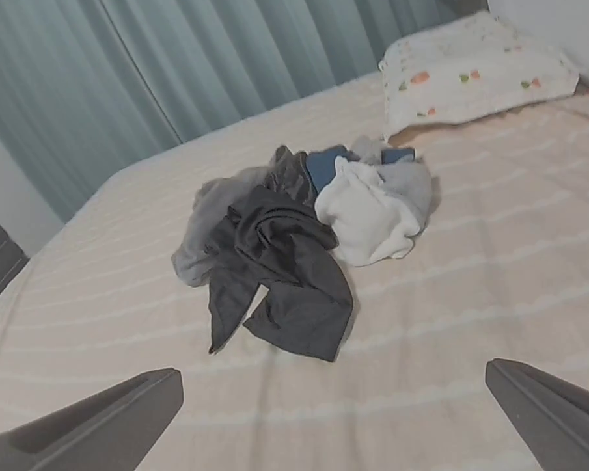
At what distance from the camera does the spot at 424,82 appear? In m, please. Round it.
approx. 0.65 m
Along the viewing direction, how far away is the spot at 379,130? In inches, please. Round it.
approx. 30 in
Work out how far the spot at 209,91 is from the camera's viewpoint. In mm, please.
approx. 1654 mm
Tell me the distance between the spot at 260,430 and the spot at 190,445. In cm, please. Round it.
approx. 10 cm
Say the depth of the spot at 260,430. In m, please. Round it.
approx. 0.35 m
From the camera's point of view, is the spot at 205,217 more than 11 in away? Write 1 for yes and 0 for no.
1
